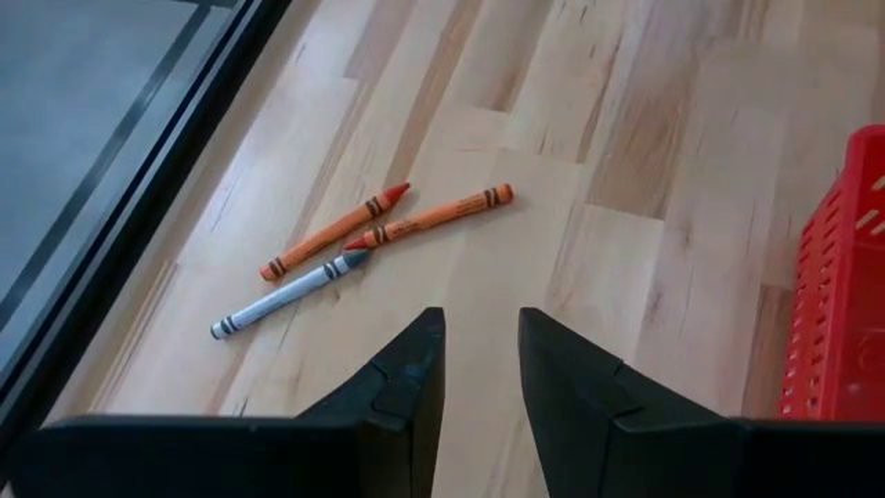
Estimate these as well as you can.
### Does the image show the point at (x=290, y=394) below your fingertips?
yes

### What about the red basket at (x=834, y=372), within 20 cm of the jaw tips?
yes

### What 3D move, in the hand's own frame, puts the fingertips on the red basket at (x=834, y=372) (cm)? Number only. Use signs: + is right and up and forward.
10.7, -2.4, 1.7

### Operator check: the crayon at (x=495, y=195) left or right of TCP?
right

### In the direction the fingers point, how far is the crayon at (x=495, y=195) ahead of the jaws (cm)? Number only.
12.9

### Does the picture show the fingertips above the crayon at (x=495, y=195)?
no

